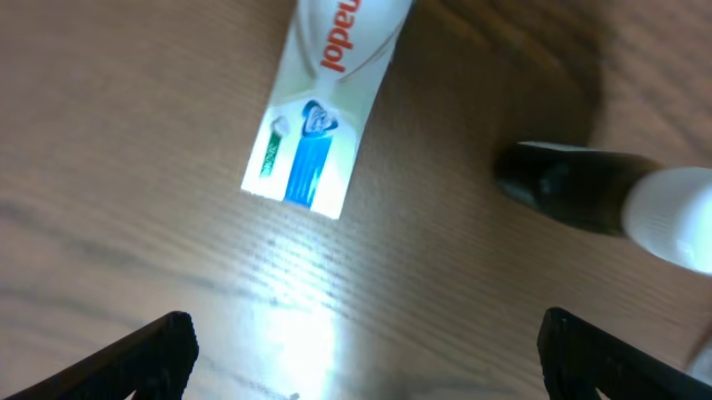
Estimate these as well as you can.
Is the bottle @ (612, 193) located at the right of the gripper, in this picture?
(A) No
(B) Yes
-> B
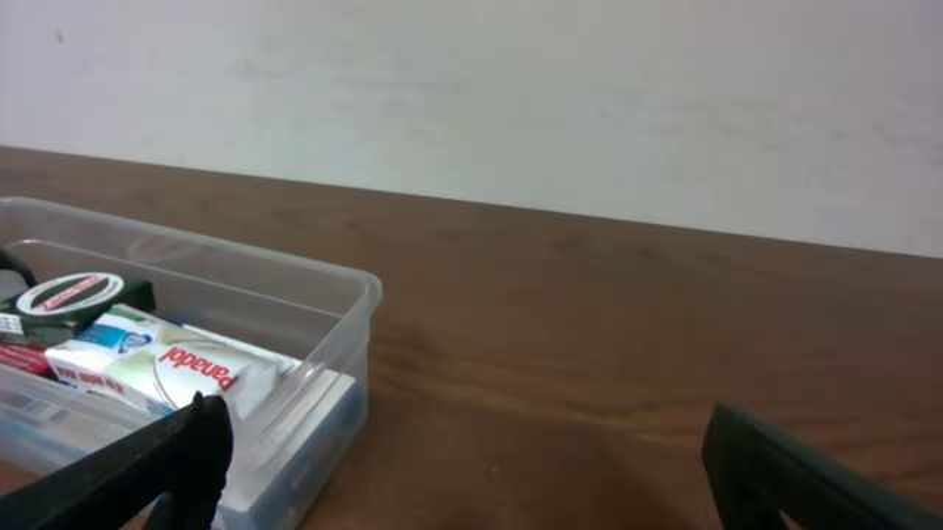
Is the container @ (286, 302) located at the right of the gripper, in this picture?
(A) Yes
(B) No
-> B
